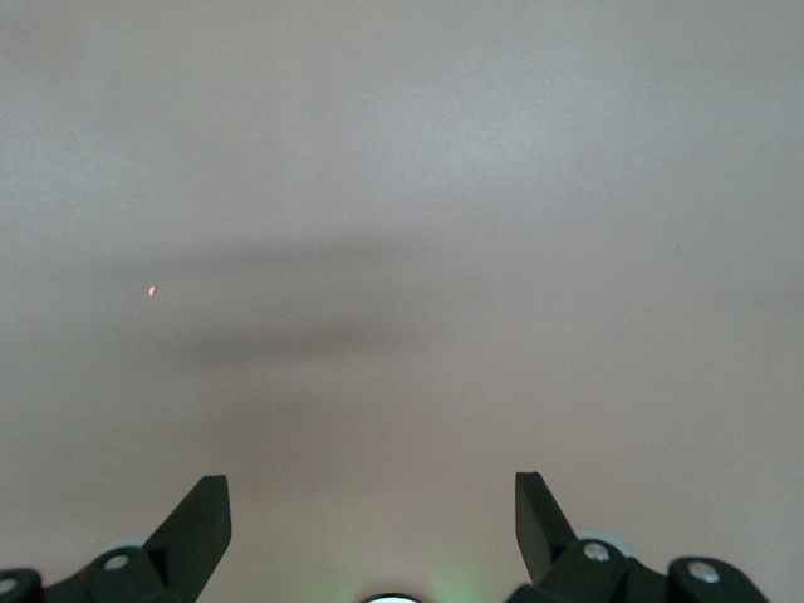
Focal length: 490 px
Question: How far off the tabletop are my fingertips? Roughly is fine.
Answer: 45 centimetres.

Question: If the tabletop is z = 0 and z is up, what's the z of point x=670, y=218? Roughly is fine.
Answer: 0 centimetres.

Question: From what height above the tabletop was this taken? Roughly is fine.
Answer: 60 centimetres.

